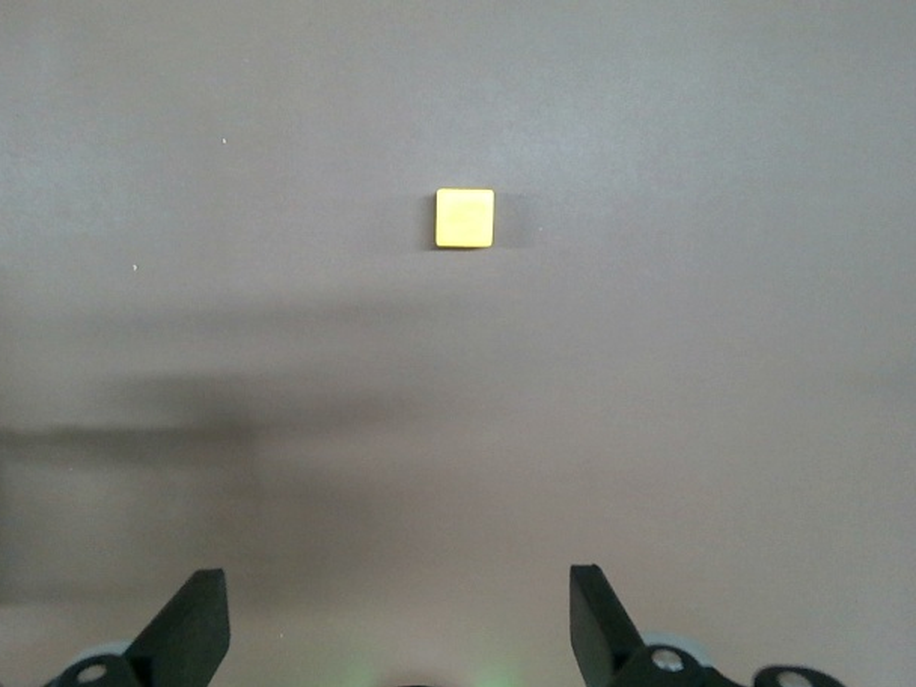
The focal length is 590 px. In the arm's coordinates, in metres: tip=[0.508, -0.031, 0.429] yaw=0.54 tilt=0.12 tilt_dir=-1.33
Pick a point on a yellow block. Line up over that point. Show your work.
Yellow block: pixel (466, 210)
Where the gripper would land: (437, 321)
Error right in the image ≈ 0.028 m
Error up in the image ≈ 0.109 m
Image right, in the arm's axes = (cos(yaw), sin(yaw)) = (cos(0.54), sin(0.54)) = (0.858, 0.514)
Image up, in the arm's axes = (-sin(yaw), cos(yaw)) = (-0.514, 0.858)
Move = error right · image right + error up · image up = 0.028 · (0.858, 0.514) + 0.109 · (-0.514, 0.858) = (-0.032, 0.108) m
New position = tip + move = (0.508, -0.031) + (-0.032, 0.108) = (0.476, 0.077) m
Distance to move = √((-0.032)² + 0.108²) = 0.113 m
Already lined up (within 0.02 m)? 0.113 ≥ 0.02, so no
